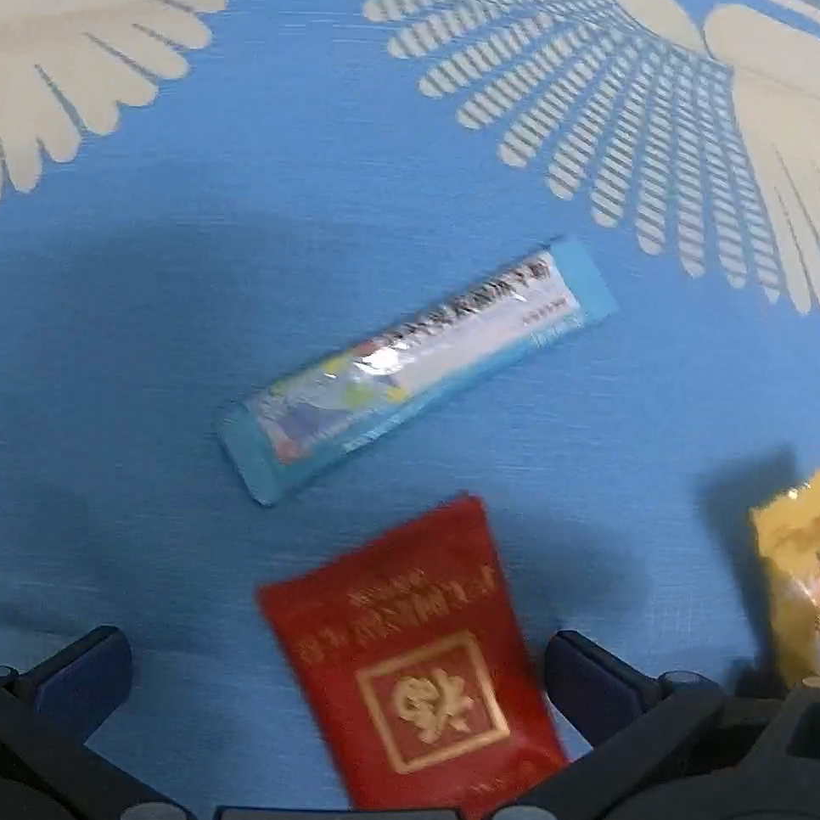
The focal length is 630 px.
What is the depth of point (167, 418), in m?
0.15
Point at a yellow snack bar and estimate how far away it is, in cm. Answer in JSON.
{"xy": [805, 530], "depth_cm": 12.8}
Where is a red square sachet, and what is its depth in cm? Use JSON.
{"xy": [404, 644], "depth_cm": 14.1}
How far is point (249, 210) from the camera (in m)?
0.15
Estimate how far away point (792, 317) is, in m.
0.15
